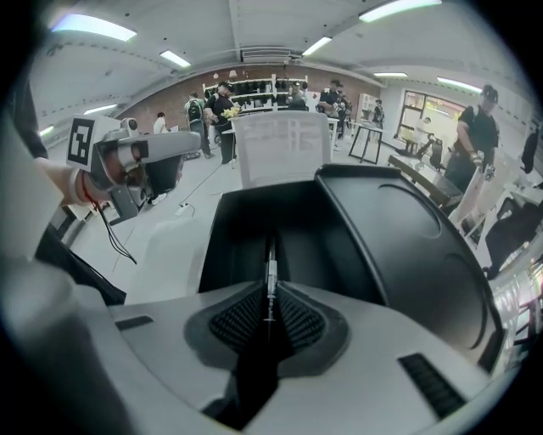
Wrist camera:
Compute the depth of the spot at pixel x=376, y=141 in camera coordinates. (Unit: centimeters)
349.5 centimeters
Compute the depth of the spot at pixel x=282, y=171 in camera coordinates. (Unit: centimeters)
62.4 centimeters
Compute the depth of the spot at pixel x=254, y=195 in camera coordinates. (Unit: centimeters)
15.4 centimeters
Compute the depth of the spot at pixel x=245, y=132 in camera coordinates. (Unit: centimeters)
52.1 centimeters
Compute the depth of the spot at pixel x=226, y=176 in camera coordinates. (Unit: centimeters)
207.8 centimeters
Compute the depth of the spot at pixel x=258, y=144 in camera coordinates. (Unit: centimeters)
55.3 centimeters
